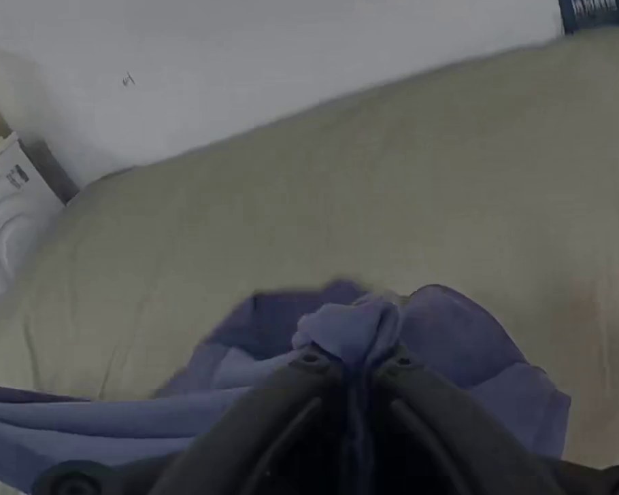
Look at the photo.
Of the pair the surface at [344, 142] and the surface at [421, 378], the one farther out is the surface at [344, 142].
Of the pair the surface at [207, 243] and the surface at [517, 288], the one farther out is the surface at [207, 243].
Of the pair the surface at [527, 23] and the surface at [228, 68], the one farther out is the surface at [228, 68].
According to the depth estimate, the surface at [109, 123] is 46.7 in from the camera.
